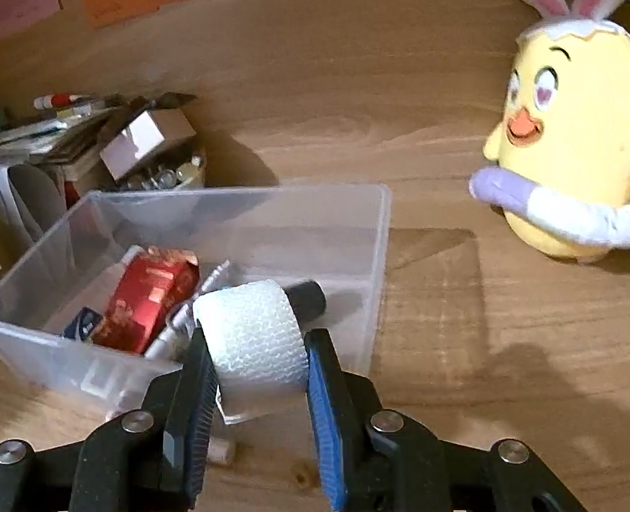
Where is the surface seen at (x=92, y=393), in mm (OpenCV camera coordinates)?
(-138, 90, 230)

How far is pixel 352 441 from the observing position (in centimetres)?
7.4

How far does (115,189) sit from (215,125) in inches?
4.81

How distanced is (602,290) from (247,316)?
0.282 m

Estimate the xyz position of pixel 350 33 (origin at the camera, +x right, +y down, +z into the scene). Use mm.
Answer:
(37, -198, 339)

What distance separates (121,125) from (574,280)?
408mm

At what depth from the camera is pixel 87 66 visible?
14.92 inches

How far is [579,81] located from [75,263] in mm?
402

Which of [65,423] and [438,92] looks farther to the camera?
[438,92]

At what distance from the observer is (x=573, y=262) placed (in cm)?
29.1

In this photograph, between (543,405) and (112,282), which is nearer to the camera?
(543,405)

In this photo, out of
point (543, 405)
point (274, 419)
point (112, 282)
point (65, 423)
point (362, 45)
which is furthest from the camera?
point (362, 45)

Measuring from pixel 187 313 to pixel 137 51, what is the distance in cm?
28.0

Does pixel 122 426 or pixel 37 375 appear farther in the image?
pixel 37 375

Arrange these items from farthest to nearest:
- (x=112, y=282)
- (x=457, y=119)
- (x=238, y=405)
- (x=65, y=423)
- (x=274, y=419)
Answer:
(x=457, y=119) → (x=112, y=282) → (x=65, y=423) → (x=274, y=419) → (x=238, y=405)

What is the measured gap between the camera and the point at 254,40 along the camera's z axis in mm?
352

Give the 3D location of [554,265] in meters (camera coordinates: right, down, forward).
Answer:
(0.190, 0.009, 0.293)

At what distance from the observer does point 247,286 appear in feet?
0.397

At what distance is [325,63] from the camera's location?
0.359 meters

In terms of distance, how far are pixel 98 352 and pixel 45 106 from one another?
375 millimetres

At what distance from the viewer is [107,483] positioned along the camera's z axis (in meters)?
0.055

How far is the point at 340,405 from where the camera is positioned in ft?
0.276

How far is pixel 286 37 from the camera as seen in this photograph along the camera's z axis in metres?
0.348
